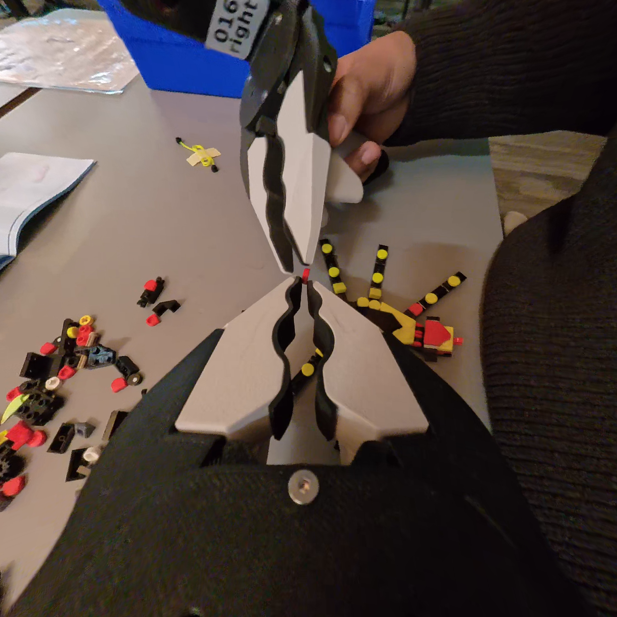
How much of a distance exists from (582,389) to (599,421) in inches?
0.56

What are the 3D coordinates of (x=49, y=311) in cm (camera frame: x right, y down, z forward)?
(-19.6, 0.2, 19.9)

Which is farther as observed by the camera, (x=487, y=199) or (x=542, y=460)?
(x=487, y=199)

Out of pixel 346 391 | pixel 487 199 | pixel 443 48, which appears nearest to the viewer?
pixel 346 391

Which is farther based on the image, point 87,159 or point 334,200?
point 87,159

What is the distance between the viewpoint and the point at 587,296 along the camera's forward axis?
14.9cm

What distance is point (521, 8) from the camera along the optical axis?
0.593 ft

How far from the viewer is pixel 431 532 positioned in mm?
45

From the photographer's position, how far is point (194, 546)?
0.141 feet

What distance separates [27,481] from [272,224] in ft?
0.66

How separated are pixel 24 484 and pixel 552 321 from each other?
315mm

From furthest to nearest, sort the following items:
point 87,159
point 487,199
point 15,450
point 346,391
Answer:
point 87,159, point 487,199, point 15,450, point 346,391

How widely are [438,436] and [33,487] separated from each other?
21.6cm

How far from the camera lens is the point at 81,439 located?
15.9 centimetres

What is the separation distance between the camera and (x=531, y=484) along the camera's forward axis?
0.13 meters

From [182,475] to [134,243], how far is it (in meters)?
0.24

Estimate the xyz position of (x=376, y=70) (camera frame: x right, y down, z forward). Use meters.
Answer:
(0.047, -0.164, 0.179)

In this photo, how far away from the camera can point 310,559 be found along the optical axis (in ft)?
0.14

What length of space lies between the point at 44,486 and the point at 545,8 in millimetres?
436

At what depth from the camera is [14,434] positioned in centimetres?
15.5

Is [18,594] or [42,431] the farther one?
[42,431]

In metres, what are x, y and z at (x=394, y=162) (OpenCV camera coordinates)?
(0.094, -0.160, 0.284)

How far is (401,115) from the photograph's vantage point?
0.723 feet
